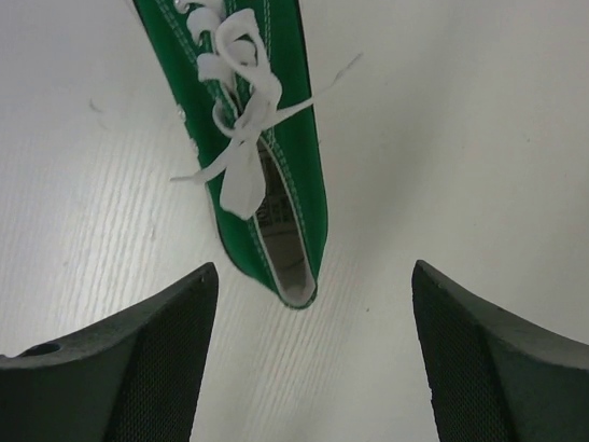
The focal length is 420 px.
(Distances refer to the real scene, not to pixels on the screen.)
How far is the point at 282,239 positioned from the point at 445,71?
16.0 centimetres

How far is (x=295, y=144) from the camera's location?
0.21m

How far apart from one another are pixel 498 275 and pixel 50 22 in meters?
0.33

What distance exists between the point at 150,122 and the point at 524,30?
249mm

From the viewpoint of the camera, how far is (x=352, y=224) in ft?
0.92

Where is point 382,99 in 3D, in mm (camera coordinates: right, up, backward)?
(56, 77, -264)

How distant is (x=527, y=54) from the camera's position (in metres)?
0.28

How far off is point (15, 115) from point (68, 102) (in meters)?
0.03

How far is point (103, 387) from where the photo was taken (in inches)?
2.86

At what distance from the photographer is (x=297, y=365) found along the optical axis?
294mm

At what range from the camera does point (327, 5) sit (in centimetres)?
24.6

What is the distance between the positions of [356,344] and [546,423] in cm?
24.8

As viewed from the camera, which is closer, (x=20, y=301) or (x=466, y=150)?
(x=20, y=301)

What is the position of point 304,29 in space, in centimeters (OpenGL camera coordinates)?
(0.6, 11.3, -24.7)

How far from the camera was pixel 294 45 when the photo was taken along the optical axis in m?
0.21

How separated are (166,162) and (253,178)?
92mm

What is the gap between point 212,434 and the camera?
292 millimetres

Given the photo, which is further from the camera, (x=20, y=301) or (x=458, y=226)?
(x=458, y=226)

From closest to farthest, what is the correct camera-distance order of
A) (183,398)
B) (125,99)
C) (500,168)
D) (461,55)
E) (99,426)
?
(99,426)
(183,398)
(125,99)
(461,55)
(500,168)

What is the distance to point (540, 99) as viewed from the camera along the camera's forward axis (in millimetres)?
286

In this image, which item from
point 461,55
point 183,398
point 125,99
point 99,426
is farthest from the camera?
point 461,55

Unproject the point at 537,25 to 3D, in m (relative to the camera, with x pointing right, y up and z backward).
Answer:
(0.165, 0.132, -0.273)

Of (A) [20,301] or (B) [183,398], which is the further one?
(A) [20,301]
